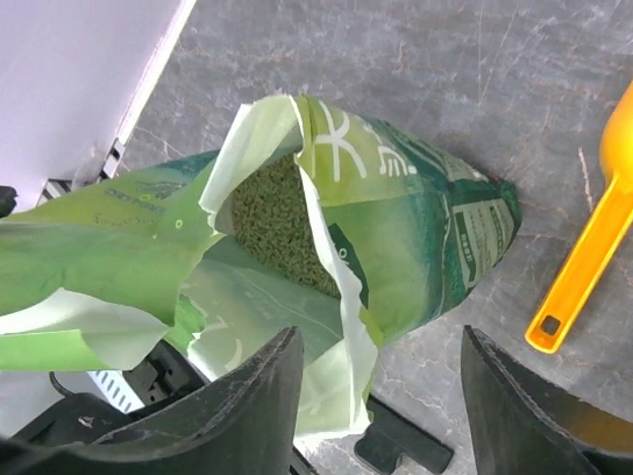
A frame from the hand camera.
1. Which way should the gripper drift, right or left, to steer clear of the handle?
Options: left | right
left
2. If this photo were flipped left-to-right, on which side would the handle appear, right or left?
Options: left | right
left
